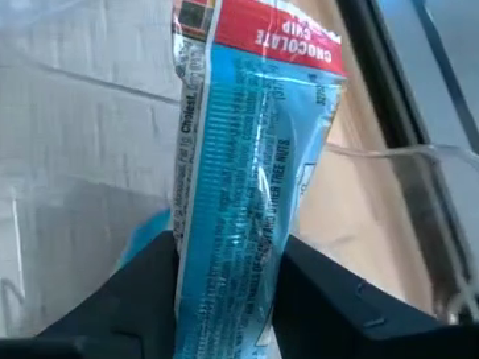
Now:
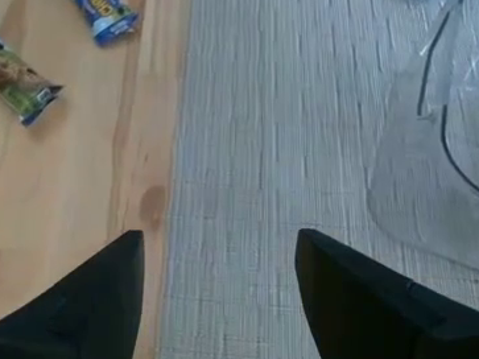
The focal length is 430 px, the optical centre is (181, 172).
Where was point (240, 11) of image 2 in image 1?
out of view
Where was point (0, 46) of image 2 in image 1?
out of view
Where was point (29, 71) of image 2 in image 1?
out of view
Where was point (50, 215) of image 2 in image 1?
out of view
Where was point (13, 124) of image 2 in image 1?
out of view
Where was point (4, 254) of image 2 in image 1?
out of view
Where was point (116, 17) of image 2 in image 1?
out of view
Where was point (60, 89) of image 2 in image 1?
out of view
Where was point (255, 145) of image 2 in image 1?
out of view
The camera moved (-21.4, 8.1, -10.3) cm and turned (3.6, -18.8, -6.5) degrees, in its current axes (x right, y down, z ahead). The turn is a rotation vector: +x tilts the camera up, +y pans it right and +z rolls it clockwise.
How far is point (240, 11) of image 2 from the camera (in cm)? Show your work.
Same point in image 1: out of view, so can't triangulate
Depth by eye ≈ 36.7 cm
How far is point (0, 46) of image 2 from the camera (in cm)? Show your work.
Same point in image 1: out of view, so can't triangulate
Depth by eye ≈ 32.7 cm
